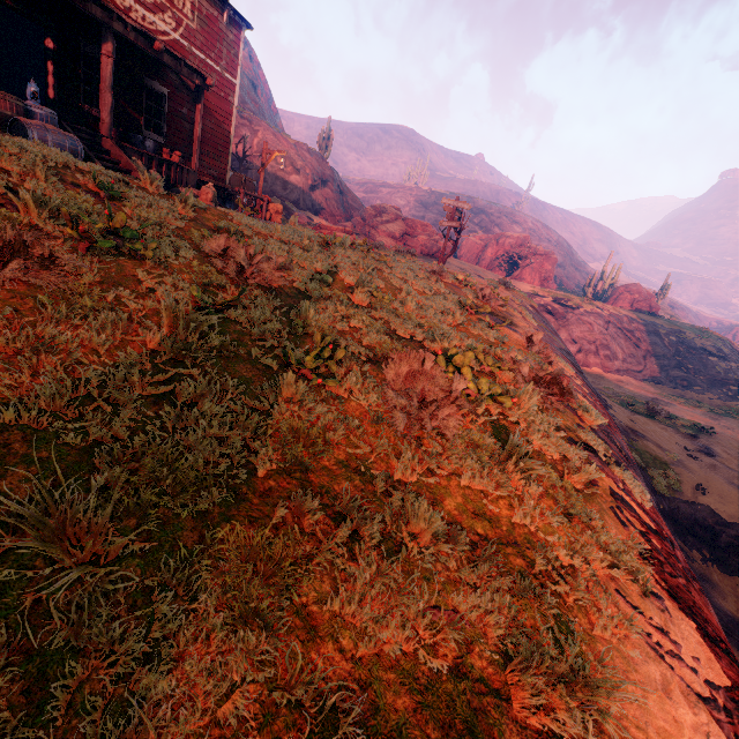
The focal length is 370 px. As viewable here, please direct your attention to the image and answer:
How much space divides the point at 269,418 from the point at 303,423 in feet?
1.06

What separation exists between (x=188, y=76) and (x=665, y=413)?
2710 cm

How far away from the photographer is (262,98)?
4819cm

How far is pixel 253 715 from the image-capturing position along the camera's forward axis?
5.42 feet

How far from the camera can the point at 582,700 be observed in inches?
94.4

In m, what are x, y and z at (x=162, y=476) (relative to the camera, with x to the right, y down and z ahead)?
(-1.33, 0.69, 2.37)

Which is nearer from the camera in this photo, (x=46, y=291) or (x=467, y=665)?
(x=467, y=665)

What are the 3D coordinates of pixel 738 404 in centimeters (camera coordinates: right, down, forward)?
(2956, 282, 2961)

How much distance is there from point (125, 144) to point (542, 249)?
4207 cm

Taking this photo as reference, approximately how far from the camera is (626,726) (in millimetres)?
2398

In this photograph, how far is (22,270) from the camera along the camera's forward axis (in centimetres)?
338

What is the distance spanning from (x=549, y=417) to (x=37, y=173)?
781 centimetres

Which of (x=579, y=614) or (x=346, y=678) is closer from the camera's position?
(x=346, y=678)

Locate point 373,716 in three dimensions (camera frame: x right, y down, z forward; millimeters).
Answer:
(20, 1720, 1832)

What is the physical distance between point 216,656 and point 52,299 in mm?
3487

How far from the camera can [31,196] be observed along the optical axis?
4.25 m

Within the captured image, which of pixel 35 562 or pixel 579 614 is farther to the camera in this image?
pixel 579 614

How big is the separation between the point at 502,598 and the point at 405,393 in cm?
213

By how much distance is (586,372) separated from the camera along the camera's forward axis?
96.5ft

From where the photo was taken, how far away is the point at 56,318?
10.5ft

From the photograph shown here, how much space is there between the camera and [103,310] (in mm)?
3648

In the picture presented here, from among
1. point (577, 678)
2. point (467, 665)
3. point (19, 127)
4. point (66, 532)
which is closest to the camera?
point (66, 532)

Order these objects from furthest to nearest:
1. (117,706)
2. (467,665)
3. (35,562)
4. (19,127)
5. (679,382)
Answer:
(679,382) → (19,127) → (467,665) → (35,562) → (117,706)
